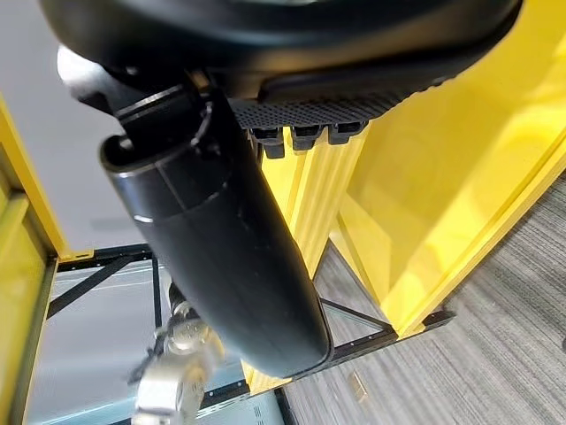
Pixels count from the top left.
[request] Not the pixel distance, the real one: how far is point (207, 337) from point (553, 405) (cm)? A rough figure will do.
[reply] About 73cm.
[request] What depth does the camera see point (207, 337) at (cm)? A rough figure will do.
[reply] About 34cm.
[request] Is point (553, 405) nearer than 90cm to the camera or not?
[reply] Yep.
